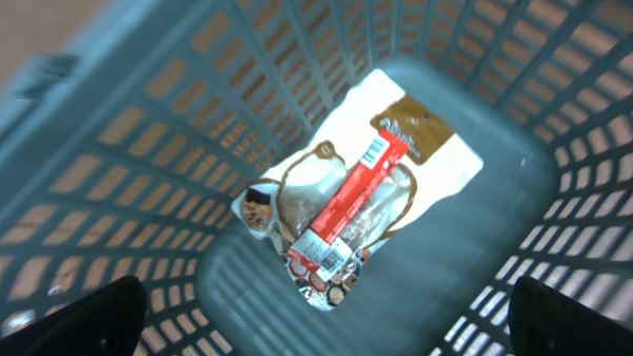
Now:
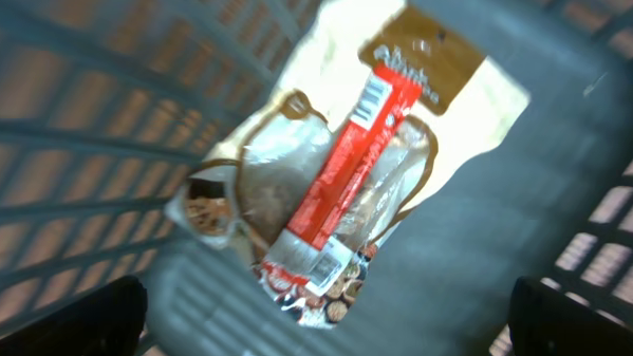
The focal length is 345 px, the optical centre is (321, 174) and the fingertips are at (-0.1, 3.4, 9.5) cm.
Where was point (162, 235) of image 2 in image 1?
[220, 226]
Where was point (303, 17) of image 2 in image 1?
[337, 95]
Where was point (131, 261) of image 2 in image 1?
[198, 239]
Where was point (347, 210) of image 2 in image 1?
[352, 220]
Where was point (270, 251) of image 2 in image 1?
[295, 242]
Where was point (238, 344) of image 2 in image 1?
[258, 320]
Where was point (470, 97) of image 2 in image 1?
[442, 157]
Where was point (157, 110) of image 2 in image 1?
[244, 136]
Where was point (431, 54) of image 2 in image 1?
[418, 127]
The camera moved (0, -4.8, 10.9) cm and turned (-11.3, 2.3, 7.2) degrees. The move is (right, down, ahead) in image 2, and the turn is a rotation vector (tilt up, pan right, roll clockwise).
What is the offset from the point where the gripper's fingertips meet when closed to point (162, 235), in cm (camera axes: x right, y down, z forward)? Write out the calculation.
In image 1: (220, 226)
Lens distortion: small
Without the rotation = (220, 226) rotated by (11.3, -2.3, -7.2) degrees = (209, 171)
Parallax in y = 171 - 235 = -64 px
Pixels from centre = 171 - 174 = -3 px
Depth = (focal length * move down - pixels from centre * move ahead) / parallax = (345 * (-4.8) - (-3) * 10.9) / (-64) = (-1656 - (-32.7)) / (-64) = -1623.3 / (-64) = 25.4 cm
Right of the camera = (x - centre x) * depth / focal length = (162 - 321) * 25.4 / 345 = -11.7 cm
Down from the camera = (y - centre y) * depth / focal length = (235 - 174) * 25.4 / 345 = 4.5 cm
Offset = (right, down, depth) - fingertips = (-11.7, 4.5, 25.4) - (-0.1, 3.4, 9.5) = (-11.6, 1.1, 15.9) cm
Between the fingers? no
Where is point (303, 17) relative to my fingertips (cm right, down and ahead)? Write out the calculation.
In image 1: (337, 95)
Lens distortion: small
Without the rotation = (337, 95) rotated by (11.3, -2.3, -7.2) degrees = (309, 19)
Parallax in x = 309 - 303 = 6 px, too small to triangulate
Depth ~ 22.9 cm
Right of the camera = (x - centre x) * depth / focal length = (303 - 321) * 22.9 / 345 = -1.2 cm
Down from the camera = (y - centre y) * depth / focal length = (17 - 174) * 22.9 / 345 = -10.4 cm
Offset = (right, down, depth) - fingertips = (-1.2, -10.4, 22.9) - (-0.1, 3.4, 9.5) = (-1.1, -13.8, 13.4) cm
Between the fingers? no
